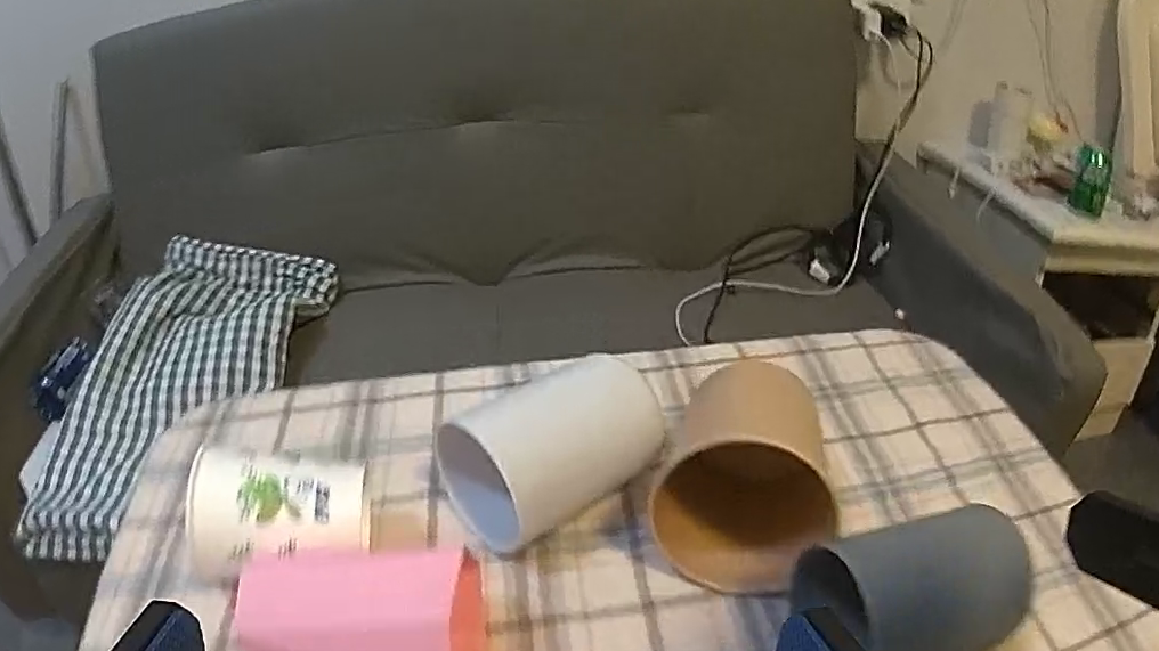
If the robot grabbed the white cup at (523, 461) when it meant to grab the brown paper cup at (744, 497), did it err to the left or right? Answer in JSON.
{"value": "left"}
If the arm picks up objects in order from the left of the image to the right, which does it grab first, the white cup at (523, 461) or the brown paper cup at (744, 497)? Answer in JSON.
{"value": "the white cup"}
